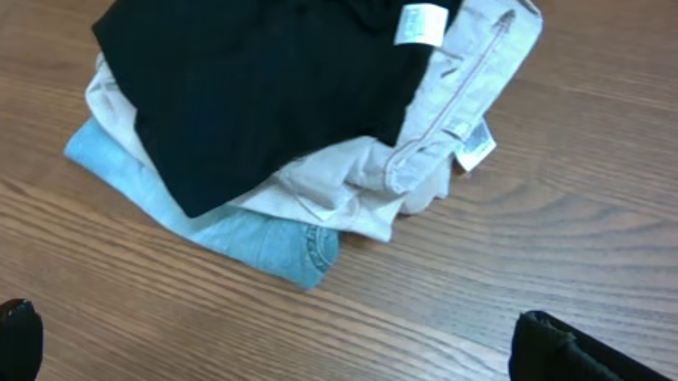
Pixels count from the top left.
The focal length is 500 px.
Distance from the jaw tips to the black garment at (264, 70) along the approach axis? Approximately 9.0 inches
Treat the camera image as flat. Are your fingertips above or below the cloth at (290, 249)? Below
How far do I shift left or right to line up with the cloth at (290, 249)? Right 0.3 inches
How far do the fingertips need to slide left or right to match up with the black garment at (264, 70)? Left 0.4 inches
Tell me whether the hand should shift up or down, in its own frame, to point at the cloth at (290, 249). Down
